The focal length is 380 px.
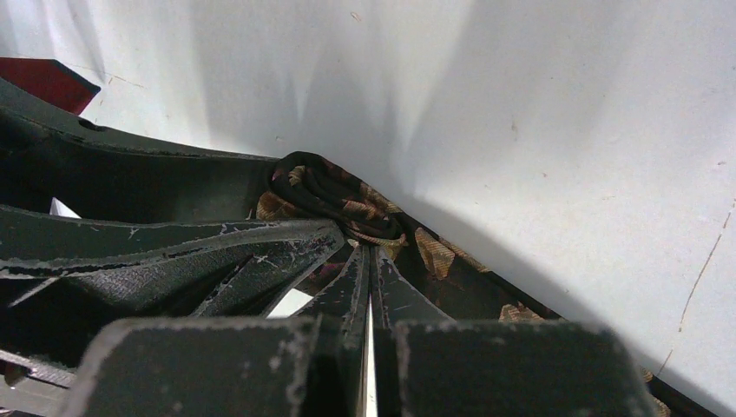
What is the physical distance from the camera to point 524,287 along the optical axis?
14.9cm

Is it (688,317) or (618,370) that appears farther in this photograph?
(688,317)

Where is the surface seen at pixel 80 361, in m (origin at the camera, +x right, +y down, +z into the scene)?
(-0.076, 0.040, 0.097)

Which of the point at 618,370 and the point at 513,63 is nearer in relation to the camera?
the point at 618,370

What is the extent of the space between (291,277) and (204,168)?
0.054 metres

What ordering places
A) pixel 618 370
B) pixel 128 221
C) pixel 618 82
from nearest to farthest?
pixel 618 370, pixel 618 82, pixel 128 221

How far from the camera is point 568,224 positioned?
5.27 inches

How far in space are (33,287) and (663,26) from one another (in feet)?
0.592

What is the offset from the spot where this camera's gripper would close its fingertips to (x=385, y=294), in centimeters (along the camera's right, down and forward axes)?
(0.4, 0.3, -5.6)

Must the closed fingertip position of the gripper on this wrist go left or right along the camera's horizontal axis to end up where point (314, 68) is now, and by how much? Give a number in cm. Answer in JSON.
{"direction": "left", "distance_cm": 2.3}

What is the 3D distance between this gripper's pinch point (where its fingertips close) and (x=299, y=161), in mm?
49

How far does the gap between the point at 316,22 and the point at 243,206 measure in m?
0.080

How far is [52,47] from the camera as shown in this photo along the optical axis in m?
0.223

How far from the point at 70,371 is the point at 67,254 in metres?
0.033

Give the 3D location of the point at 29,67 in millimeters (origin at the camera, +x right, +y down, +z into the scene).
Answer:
(-178, -74, 193)

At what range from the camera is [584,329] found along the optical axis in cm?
3.4

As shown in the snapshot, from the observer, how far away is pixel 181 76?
0.187m

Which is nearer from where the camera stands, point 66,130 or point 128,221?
point 66,130

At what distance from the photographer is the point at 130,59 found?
19.9 cm

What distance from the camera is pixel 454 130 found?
0.457 ft

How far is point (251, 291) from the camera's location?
128mm

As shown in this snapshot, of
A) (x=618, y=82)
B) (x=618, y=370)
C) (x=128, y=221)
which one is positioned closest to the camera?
(x=618, y=370)

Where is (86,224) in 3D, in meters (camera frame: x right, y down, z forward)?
(-0.073, 0.004, 0.094)

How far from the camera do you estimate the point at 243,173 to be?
0.152 meters

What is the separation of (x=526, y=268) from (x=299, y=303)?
0.408 feet

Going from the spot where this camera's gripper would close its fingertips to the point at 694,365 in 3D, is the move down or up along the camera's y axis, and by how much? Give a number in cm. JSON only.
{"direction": "down", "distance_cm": 3.8}

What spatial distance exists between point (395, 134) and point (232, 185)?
0.227 ft
